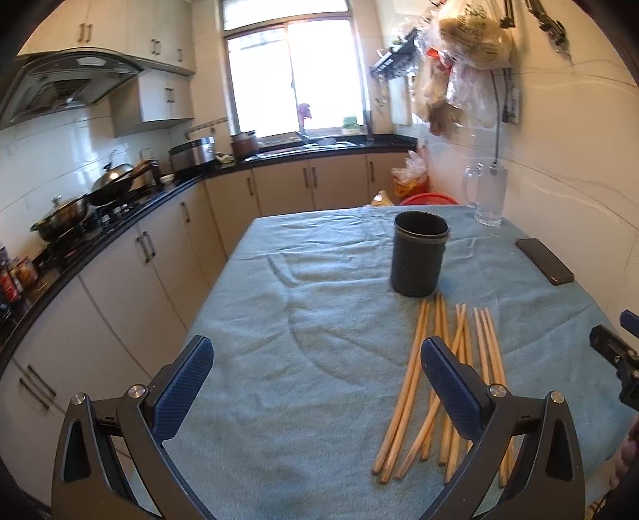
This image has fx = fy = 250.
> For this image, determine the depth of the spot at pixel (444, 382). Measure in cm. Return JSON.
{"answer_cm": 8.3}
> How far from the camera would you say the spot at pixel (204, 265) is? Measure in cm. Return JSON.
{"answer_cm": 145.5}
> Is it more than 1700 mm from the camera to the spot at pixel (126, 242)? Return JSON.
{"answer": false}
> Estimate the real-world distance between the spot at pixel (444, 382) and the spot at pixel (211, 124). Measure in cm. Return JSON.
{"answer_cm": 227.7}
